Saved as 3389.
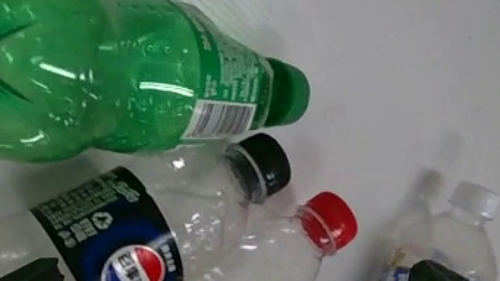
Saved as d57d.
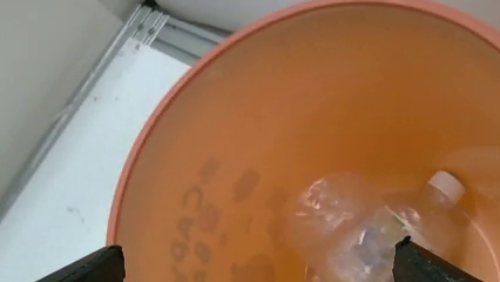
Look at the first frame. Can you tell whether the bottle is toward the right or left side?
Left
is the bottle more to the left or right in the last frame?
Right
